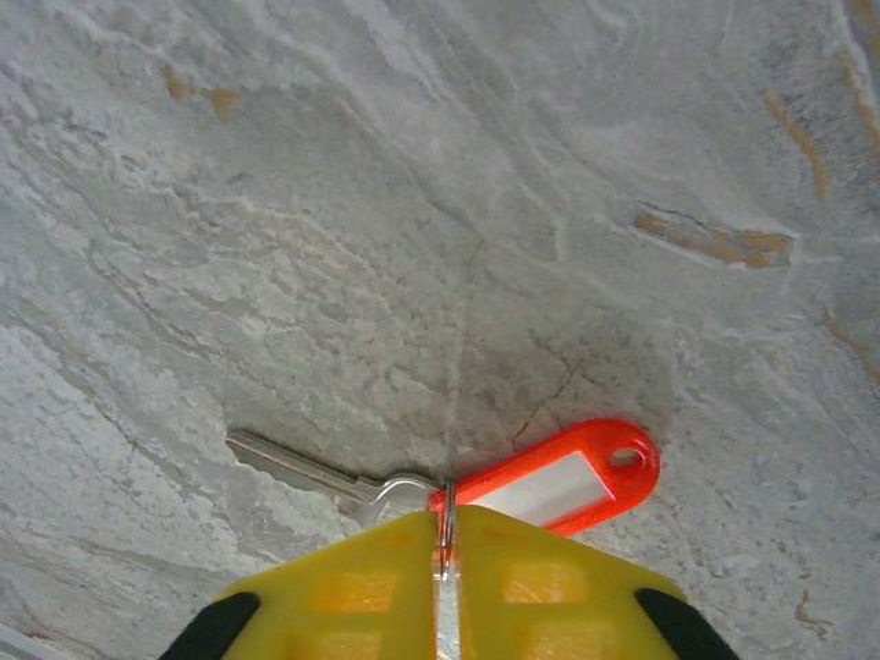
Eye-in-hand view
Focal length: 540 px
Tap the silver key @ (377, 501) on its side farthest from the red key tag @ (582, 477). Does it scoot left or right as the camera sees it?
Right.

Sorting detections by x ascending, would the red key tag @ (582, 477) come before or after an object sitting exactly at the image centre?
After.

